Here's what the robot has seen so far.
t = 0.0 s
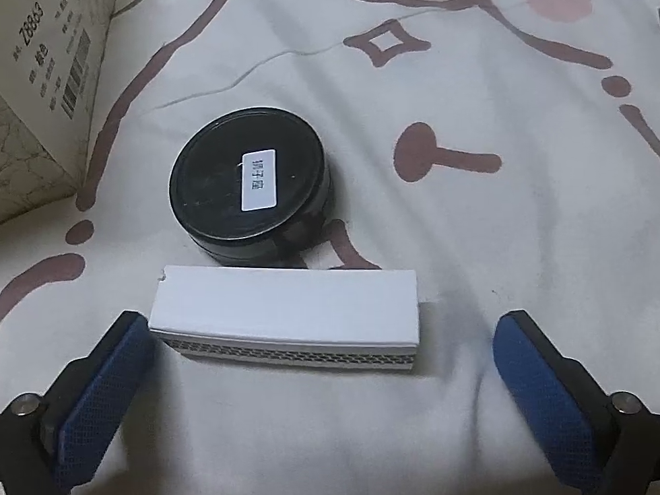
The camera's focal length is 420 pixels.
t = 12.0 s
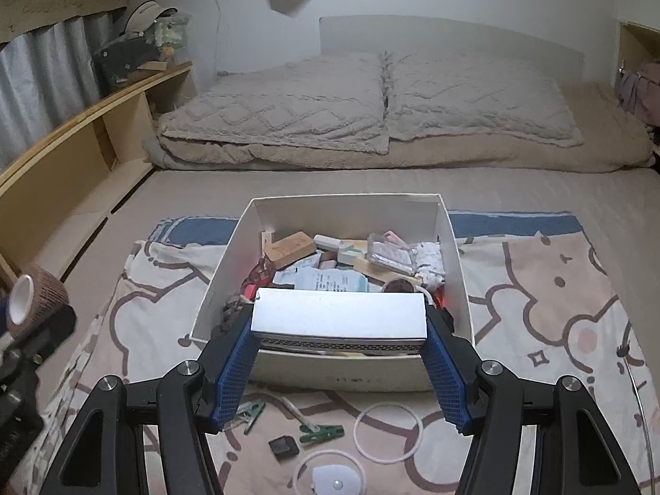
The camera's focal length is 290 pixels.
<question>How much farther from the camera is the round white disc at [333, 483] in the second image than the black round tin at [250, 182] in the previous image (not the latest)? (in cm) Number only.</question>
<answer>11.0</answer>
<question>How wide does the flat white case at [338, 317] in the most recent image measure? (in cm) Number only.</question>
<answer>2.2</answer>
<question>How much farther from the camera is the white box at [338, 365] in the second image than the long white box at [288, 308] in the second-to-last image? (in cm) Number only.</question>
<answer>17.4</answer>
